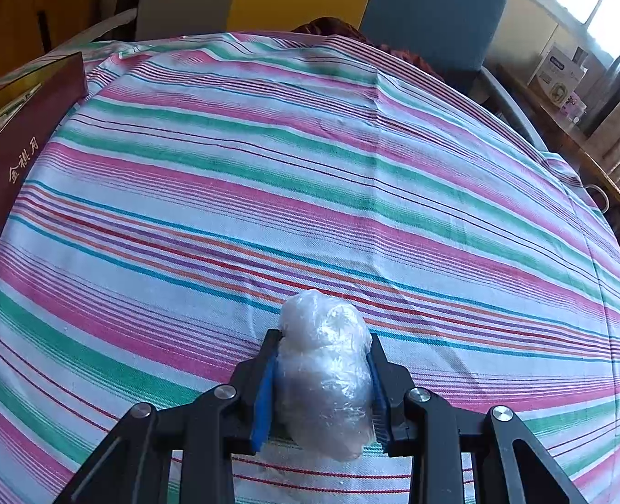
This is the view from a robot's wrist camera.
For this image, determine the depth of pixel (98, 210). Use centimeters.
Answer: 13.4 cm.
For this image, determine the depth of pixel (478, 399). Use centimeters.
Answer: 12.1 cm.
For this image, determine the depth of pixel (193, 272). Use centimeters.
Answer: 13.1 cm.
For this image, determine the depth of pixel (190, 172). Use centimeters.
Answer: 16.2 cm.
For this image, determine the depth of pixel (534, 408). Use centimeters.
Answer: 12.1 cm.
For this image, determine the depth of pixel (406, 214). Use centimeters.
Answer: 18.1 cm.
